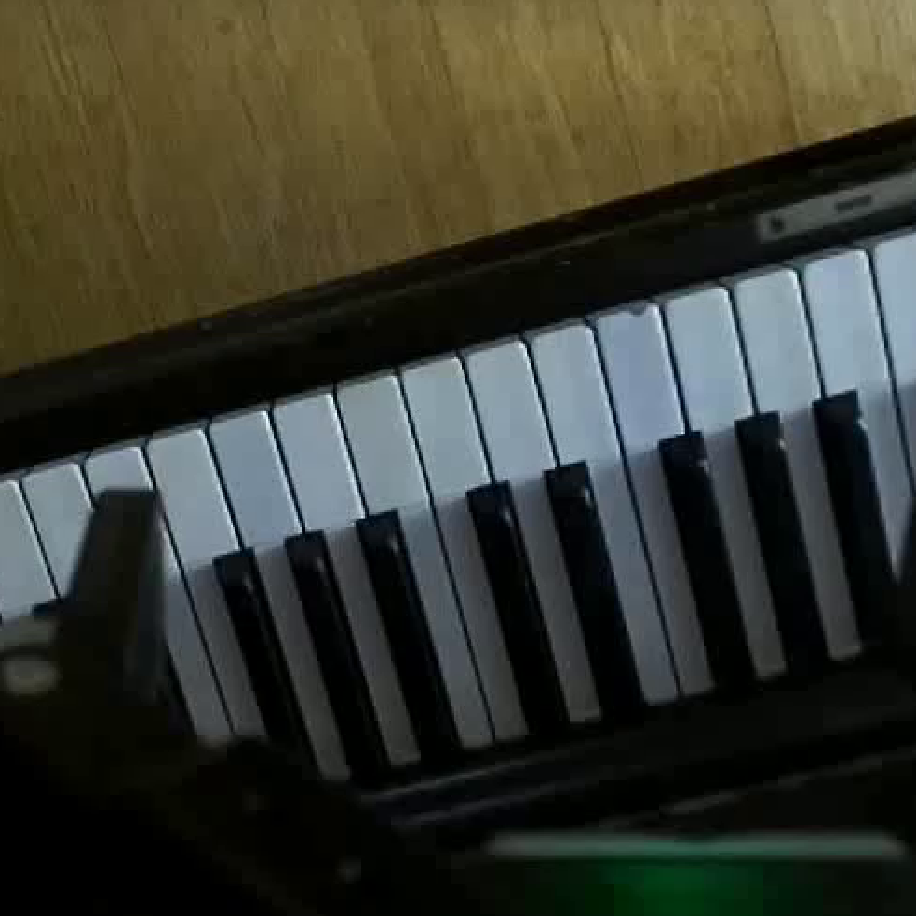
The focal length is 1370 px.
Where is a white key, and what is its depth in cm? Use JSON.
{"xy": [782, 367], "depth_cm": 47.0}
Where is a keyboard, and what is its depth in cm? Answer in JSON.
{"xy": [542, 460], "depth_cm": 48.0}
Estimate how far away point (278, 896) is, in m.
0.083
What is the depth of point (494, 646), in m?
0.497
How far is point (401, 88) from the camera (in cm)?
115.8
